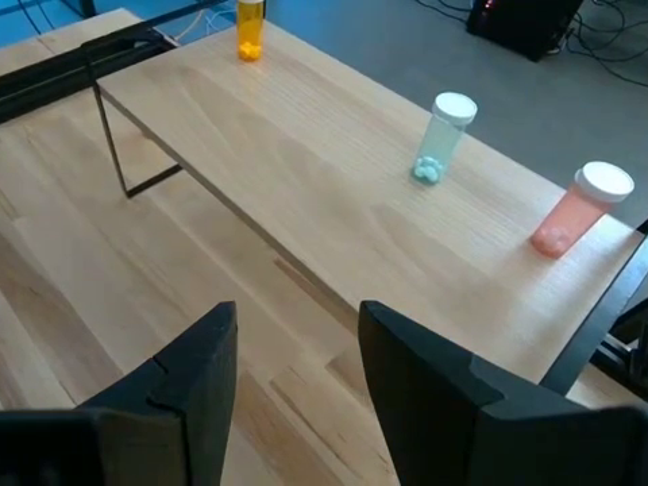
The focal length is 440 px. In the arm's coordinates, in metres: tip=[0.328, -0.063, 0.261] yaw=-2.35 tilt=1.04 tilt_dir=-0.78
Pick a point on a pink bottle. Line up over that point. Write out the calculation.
Pink bottle: at (601, 188)
Spot straight below the gripper: below the image
Gap right in the image ≈ 0.176 m
Gap up in the image ≈ 0.122 m
Image right, in the arm's axes = (cos(yaw), sin(yaw)) = (cos(-2.35), sin(-2.35)) = (-0.703, -0.711)
Image up, in the arm's axes = (-sin(yaw), cos(yaw)) = (0.711, -0.703)
Move = gap right · image right + gap up · image up = 0.176 · (-0.703, -0.711) + 0.122 · (0.711, -0.703) = (-0.037, -0.211) m
New position = tip + move = (0.328, -0.063) + (-0.037, -0.211) = (0.291, -0.274) m
Distance to move = √((-0.037)² + (-0.211)²) = 0.214 m
Lined up already (within 0.02 m)? 0.214 ≥ 0.02, so no
